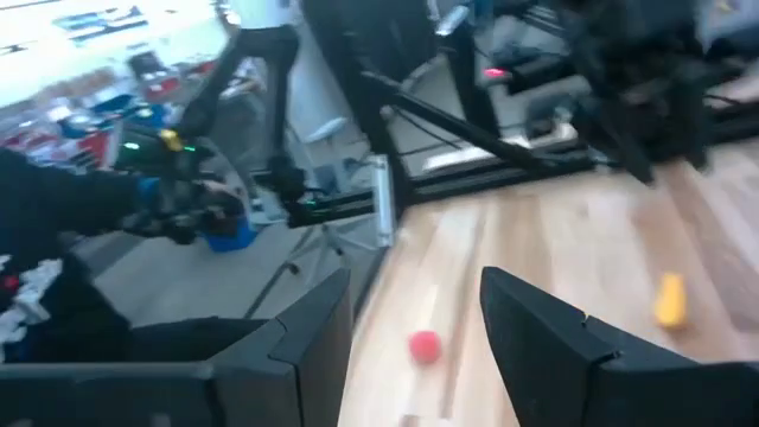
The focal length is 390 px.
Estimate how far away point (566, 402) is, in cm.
6.5
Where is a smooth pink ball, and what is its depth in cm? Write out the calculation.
Location: (425, 345)
Edges: (425, 331), (425, 363)
Size in pixels = 363 − 331 = 32 px
Actual size ≈ 3.2 cm
Depth = focal length × actual size ÷ size in pixels = 390 × 3.2 ÷ 32 = 39.0 cm
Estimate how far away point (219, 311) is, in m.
2.373
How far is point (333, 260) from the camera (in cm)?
230.6
